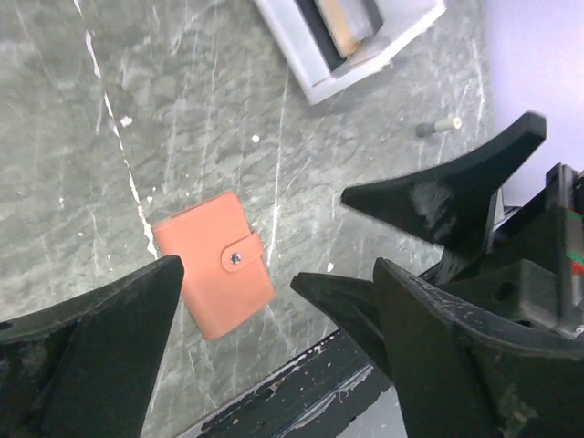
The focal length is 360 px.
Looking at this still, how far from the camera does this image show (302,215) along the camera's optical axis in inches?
14.46

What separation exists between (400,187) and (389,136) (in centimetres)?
25.0

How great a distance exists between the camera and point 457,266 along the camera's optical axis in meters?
0.199

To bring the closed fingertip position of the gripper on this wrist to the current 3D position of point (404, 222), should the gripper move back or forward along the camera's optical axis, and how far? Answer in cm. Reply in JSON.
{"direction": "forward", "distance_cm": 8.5}

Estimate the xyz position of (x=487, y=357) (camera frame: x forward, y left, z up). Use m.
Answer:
(0.064, -0.036, -0.025)

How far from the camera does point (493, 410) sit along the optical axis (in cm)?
6.4

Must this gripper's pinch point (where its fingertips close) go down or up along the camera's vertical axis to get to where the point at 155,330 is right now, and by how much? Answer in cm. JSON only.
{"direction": "down", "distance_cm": 1.9}

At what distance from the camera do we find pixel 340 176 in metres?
0.398

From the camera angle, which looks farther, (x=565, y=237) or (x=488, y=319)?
(x=565, y=237)

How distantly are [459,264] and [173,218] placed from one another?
0.201 meters

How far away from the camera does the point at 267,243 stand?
0.343 m

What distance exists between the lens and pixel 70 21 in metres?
0.243

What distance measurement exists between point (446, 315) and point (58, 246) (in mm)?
252

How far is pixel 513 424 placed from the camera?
2.42 inches

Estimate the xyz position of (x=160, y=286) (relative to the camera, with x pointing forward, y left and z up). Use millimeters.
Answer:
(125, 46, -23)

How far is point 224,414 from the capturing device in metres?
0.322

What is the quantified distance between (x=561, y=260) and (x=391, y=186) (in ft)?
0.343

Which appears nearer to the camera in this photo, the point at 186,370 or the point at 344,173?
the point at 186,370

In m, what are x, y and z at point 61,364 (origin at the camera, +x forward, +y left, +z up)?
(0.071, 0.046, -0.029)

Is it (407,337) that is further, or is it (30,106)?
(30,106)

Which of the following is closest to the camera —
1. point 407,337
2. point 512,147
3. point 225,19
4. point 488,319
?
point 488,319

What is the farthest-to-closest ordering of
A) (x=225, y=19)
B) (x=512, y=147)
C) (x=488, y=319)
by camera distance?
(x=225, y=19) → (x=512, y=147) → (x=488, y=319)

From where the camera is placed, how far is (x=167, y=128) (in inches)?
11.17

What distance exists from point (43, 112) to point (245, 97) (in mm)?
157

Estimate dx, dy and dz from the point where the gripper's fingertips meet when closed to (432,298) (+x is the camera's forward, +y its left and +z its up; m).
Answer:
(-0.052, -0.038, -0.002)

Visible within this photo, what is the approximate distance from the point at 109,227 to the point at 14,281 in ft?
0.217

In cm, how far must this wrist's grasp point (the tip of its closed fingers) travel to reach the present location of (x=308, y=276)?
4.8
